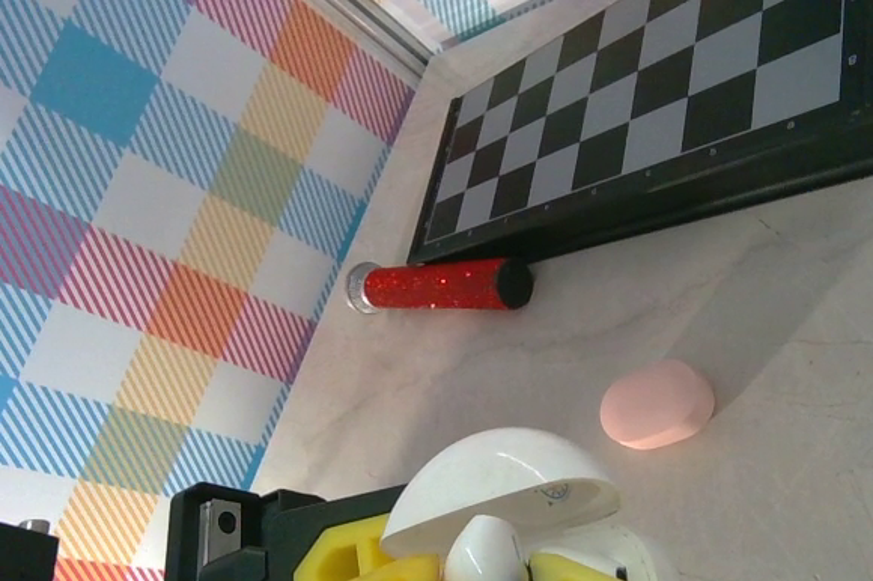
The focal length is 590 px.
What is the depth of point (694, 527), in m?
0.296
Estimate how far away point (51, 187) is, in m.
0.591
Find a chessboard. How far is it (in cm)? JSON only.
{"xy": [664, 113], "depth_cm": 35.4}
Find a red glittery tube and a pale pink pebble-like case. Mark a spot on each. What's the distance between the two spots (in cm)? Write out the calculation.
Red glittery tube: at (497, 282), depth: about 42.4 cm
Pale pink pebble-like case: at (664, 402), depth: about 30.4 cm
Offset in the image plane: about 11.3 cm
Depth offset = 42.4 - 30.4 = 12.0 cm
Total distance = sqrt(offset in the image plane^2 + depth offset^2) = sqrt(11.3^2 + 12.0^2) = 16.5 cm
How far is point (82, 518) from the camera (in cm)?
64.9
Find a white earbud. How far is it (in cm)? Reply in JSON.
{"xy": [486, 572], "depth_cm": 7.8}
